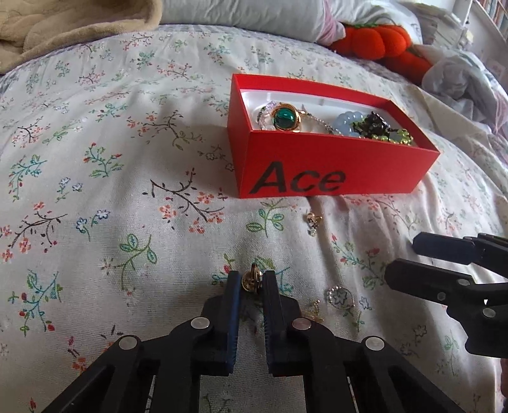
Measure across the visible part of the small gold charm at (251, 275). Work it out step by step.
Physical size ≈ 1.7 cm
Endpoints: (250, 292), (253, 262)
Size in pixels = √((253 − 250)² + (292 − 262)²) = 30 px
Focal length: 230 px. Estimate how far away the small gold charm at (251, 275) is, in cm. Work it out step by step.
Distance = focal length × physical size ÷ size in pixels = 230 × 1.7 ÷ 30 = 13.0 cm
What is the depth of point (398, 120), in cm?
20.4
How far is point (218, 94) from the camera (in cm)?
25.5
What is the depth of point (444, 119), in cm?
40.1
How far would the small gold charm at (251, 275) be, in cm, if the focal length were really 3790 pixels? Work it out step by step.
Distance = focal length × physical size ÷ size in pixels = 3790 × 1.7 ÷ 30 = 214.8 cm
